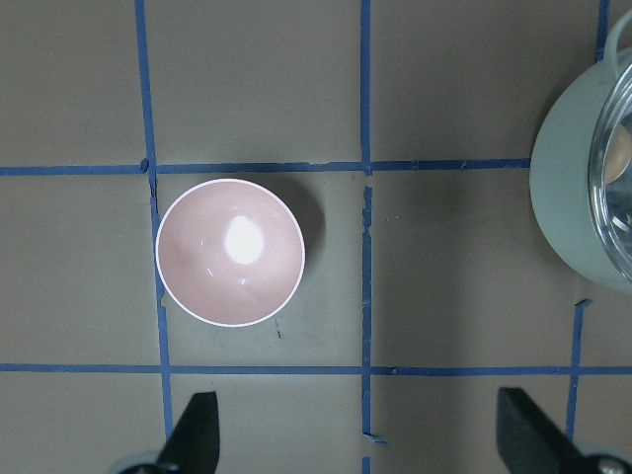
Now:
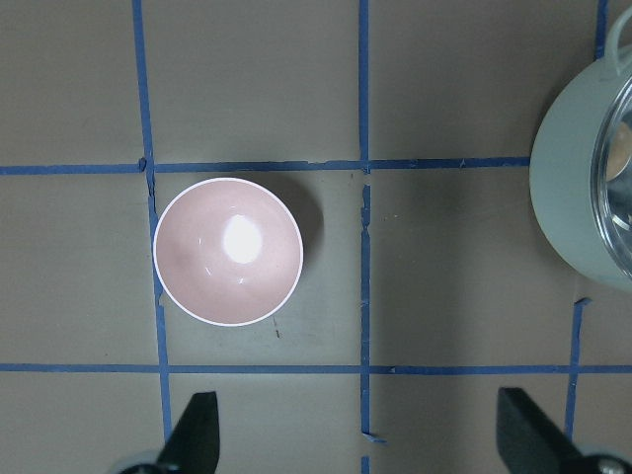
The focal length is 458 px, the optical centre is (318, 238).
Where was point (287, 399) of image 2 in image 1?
[289, 400]
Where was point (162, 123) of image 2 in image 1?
[164, 125]
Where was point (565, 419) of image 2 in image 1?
[566, 419]
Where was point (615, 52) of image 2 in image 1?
[614, 55]
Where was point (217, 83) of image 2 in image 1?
[219, 84]
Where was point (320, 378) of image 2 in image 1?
[321, 379]
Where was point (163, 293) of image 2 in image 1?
[165, 294]
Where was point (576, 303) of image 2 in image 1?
[577, 305]
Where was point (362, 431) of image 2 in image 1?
[363, 431]
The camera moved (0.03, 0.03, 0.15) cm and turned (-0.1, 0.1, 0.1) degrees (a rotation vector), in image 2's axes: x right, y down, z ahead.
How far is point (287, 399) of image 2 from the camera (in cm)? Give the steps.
In image 1: (289, 400)
Lens distortion: small
Corrected for the turn = (289, 400) rotated by (0.1, -0.1, -0.1) degrees = (288, 399)
Parallax in x = 288 - 287 = 1 px, too small to triangulate
Depth by eye ≈ 54.7 cm
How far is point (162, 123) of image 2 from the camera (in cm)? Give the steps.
In image 1: (164, 125)
Lens distortion: small
Corrected for the turn = (164, 125) rotated by (0.1, -0.1, -0.1) degrees = (163, 124)
Parallax in x = 163 - 162 = 1 px, too small to triangulate
Depth by eye ≈ 50.2 cm
